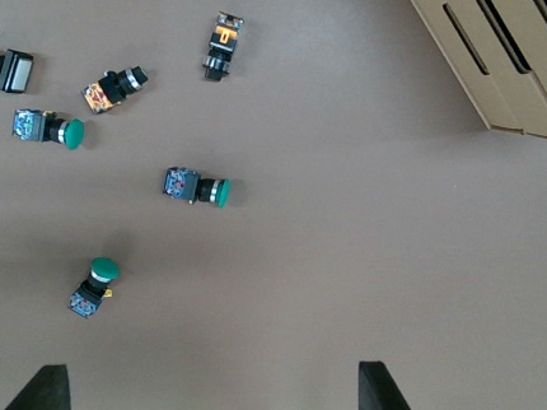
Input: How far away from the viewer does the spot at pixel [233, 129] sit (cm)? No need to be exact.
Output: 61 centimeters
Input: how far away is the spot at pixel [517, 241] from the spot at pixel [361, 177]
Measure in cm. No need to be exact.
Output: 22 centimeters
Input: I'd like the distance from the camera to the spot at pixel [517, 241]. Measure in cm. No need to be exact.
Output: 65 centimeters
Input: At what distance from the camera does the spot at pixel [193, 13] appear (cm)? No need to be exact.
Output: 58 centimeters
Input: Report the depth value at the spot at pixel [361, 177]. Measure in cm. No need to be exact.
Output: 63 centimeters
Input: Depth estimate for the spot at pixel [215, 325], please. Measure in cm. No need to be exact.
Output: 68 centimeters
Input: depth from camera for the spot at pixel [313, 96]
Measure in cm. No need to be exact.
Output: 61 centimeters
